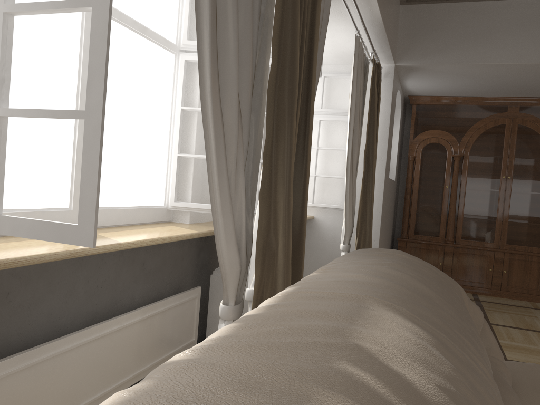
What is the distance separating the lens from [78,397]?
1832 millimetres

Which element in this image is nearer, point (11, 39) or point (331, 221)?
point (11, 39)

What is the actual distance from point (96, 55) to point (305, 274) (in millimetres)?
3822

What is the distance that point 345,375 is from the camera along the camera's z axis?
1.42 ft

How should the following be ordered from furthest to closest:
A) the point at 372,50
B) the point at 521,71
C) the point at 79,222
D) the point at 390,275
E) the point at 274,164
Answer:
the point at 521,71 → the point at 372,50 → the point at 274,164 → the point at 79,222 → the point at 390,275

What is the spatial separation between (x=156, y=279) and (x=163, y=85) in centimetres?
111

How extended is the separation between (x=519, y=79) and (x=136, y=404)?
5.11m

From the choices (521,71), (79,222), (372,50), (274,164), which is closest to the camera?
(79,222)

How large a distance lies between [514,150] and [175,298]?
179 inches

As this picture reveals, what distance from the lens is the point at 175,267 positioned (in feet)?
8.77

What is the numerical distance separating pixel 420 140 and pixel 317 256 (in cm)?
214

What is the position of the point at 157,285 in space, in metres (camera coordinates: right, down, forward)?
(-0.60, 0.44, 2.51)

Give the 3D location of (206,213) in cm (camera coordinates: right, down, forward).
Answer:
(-40, 7, 298)

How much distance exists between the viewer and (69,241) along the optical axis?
3.81 ft

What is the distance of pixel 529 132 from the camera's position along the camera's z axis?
5322 millimetres

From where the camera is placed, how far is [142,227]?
2375 millimetres

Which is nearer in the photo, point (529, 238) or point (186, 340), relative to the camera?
point (186, 340)

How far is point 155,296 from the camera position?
249 centimetres

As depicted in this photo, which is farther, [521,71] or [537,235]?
[537,235]

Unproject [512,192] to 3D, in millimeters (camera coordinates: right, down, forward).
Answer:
(2790, -112, 5385)

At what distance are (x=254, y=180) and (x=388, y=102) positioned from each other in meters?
3.02

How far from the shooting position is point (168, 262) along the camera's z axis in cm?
259

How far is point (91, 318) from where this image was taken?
6.66 feet
